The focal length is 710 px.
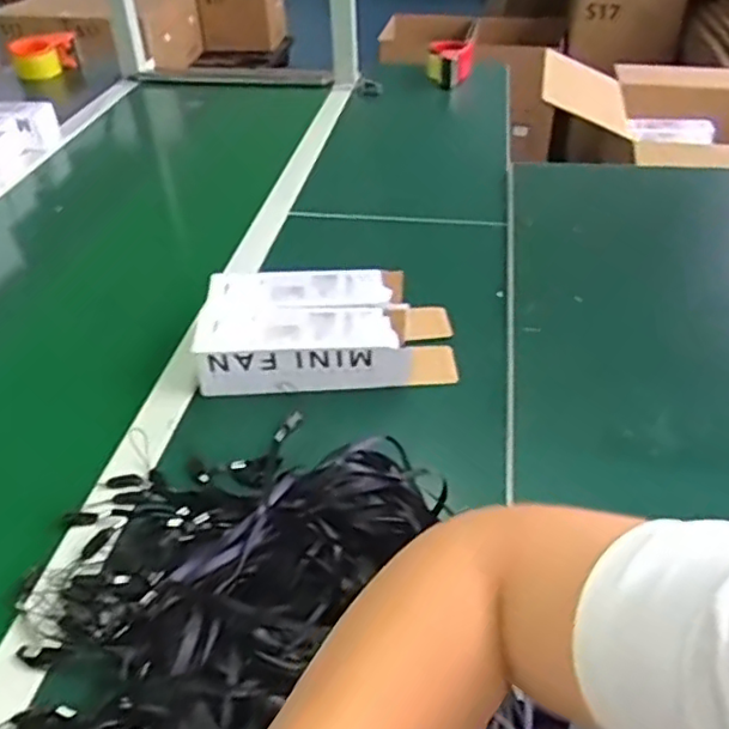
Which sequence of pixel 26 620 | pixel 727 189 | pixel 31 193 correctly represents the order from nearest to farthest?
pixel 26 620 → pixel 727 189 → pixel 31 193

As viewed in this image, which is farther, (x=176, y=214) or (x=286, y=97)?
(x=176, y=214)

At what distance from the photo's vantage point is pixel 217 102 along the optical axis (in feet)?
5.171

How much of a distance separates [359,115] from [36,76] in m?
0.774

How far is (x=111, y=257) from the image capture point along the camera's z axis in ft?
5.781

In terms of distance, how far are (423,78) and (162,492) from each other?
1122mm

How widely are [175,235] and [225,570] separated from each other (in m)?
1.419

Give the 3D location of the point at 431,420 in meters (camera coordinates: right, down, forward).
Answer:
(0.063, 0.053, 0.671)

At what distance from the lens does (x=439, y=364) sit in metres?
0.697

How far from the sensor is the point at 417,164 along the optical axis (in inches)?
56.18

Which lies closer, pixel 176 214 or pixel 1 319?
pixel 1 319

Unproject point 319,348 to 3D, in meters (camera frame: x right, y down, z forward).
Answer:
(-0.041, -0.014, 0.650)

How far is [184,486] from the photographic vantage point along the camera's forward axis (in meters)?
0.586

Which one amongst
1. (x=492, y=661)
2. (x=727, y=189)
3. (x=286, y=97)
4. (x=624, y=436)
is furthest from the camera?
(x=286, y=97)

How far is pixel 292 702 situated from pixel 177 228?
63.23 inches

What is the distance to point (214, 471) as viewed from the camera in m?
0.594

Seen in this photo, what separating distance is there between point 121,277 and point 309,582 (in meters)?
1.442

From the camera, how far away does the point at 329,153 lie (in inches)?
56.58

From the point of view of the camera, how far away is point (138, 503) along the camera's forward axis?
0.578 m

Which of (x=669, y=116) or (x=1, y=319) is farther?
(x=669, y=116)

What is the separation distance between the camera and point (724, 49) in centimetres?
226.1

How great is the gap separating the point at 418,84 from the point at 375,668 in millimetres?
1329

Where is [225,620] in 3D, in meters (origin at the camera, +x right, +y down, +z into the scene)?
(-0.088, 0.162, 0.452)
